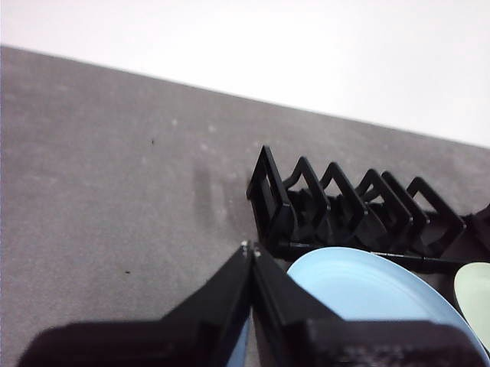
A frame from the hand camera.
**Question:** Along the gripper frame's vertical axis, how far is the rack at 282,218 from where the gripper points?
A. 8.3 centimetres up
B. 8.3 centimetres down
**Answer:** B.

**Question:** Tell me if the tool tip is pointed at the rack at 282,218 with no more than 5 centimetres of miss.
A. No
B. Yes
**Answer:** A.

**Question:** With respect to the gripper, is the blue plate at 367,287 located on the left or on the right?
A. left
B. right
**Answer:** B.

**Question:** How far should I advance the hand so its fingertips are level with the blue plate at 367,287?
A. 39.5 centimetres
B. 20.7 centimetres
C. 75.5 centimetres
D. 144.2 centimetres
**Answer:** B.

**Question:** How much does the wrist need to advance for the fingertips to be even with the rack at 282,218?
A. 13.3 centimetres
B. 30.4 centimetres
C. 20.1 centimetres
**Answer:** C.

